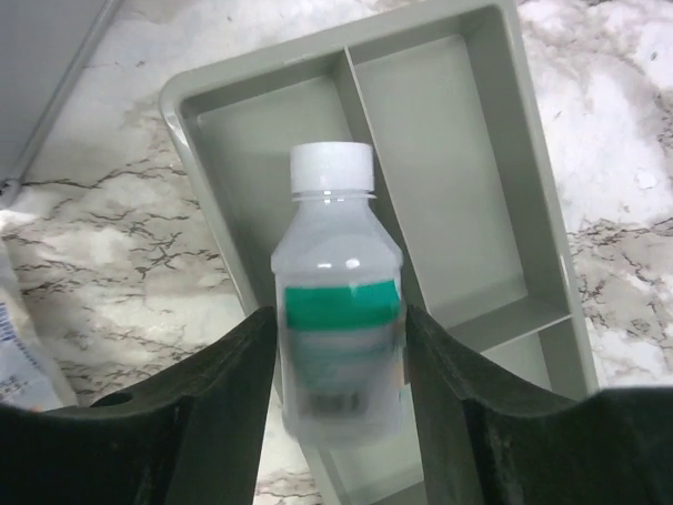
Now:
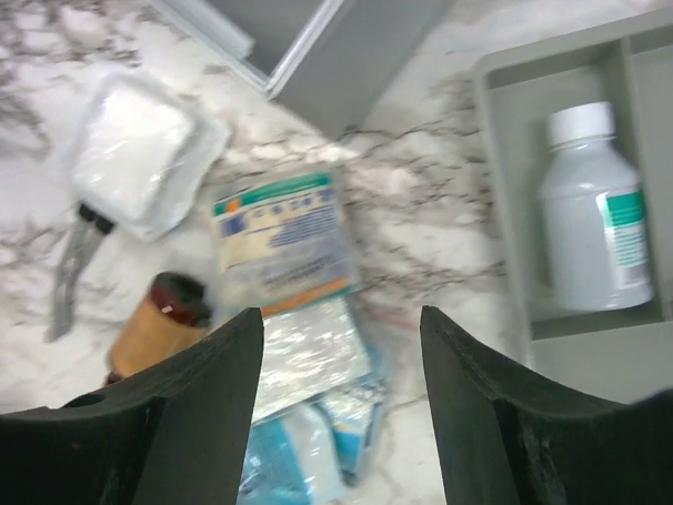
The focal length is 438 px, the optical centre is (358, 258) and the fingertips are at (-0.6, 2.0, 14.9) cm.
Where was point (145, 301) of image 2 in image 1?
out of view
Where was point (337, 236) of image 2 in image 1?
[16, 350]
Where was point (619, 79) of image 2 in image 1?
[355, 96]
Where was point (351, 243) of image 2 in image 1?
[53, 344]
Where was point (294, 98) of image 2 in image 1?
out of view
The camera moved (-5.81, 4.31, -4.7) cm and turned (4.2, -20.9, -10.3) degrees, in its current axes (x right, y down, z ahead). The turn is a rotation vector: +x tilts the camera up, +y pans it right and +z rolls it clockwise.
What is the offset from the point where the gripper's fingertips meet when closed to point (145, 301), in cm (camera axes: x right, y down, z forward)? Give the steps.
In image 1: out of view, so can't triangulate
Depth ≈ 26.1 cm
Right of the camera = (x − centre x) × depth / focal length = (145 − 358) × 26.1 / 438 = -12.7 cm
Down from the camera = (y − centre y) × depth / focal length = (301 − 258) × 26.1 / 438 = 2.6 cm
From the fingertips = (right, down, depth) − fingertips = (-12.7, 2.6, 26.1) − (-0.6, 2.0, 14.9) = (-12.1, 0.6, 11.2) cm
Would the fingertips close on that exact spot? no
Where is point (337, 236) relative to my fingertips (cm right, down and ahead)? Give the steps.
In image 1: (16, 350)
Lens distortion: small
Without the rotation = (16, 350) rotated by (-4.2, 20.9, 10.3) degrees = (210, 325)
Parallax in x = 210 − 337 = -127 px
Pixels from centre = 210 − 358 = -148 px
Depth = (focal length × move right − pixels from centre × move ahead) / parallax = (438 × (-5.81) − (-148) × (-4.7)) / (-127) = (-2544.78 − 695.6) / (-127) = -3240.38 / (-127) = 25.5 cm
Right of the camera = (x − centre x) × depth / focal length = (337 − 358) × 25.5 / 438 = -1.2 cm
Down from the camera = (y − centre y) × depth / focal length = (236 − 258) × 25.5 / 438 = -1.3 cm
From the fingertips = (right, down, depth) − fingertips = (-1.2, -1.3, 25.5) − (-0.6, 2.0, 14.9) = (-0.6, -3.3, 10.6) cm
Would the fingertips close on that exact spot? no
